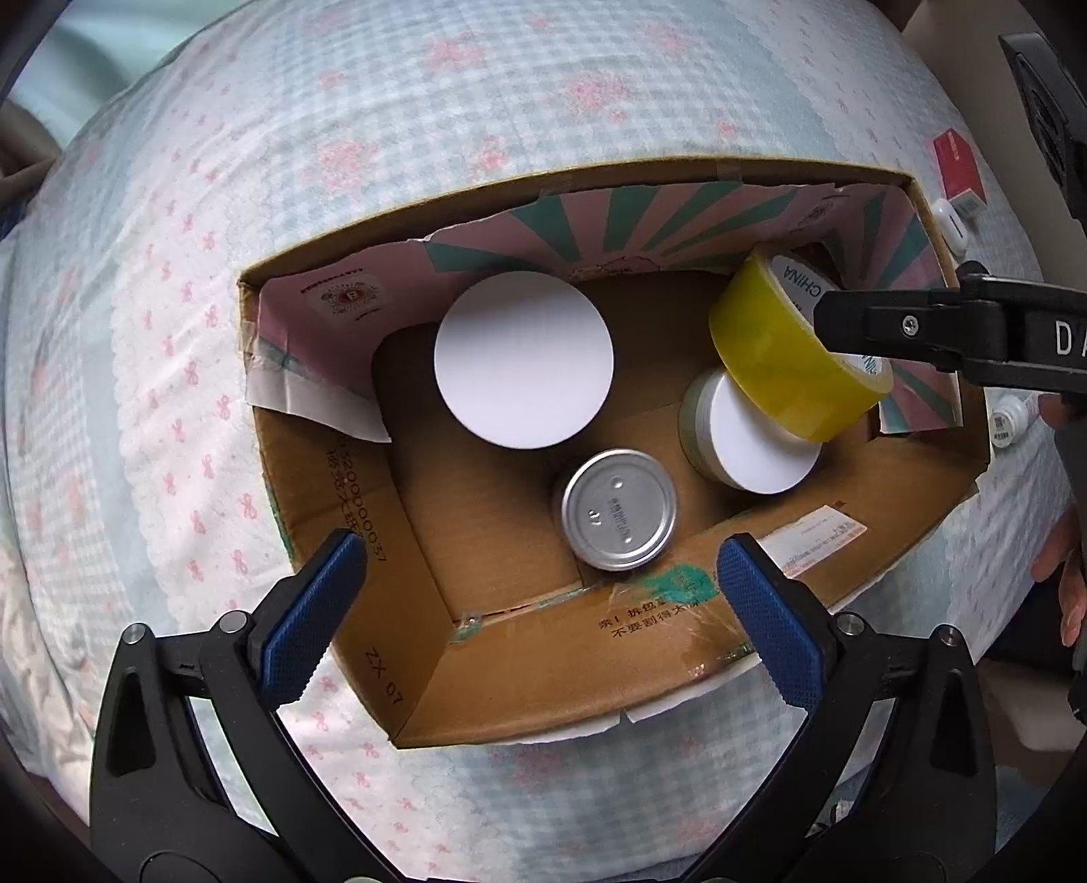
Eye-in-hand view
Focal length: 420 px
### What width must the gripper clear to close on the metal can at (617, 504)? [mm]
I'd say 52 millimeters.

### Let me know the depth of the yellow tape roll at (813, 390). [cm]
Around 14.8 centimeters.

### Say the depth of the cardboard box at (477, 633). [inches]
Roughly 7.2 inches from the viewpoint.

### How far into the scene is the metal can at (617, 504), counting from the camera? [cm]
It's about 17.3 centimeters away.

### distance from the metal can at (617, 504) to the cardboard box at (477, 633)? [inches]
That's roughly 3.7 inches.

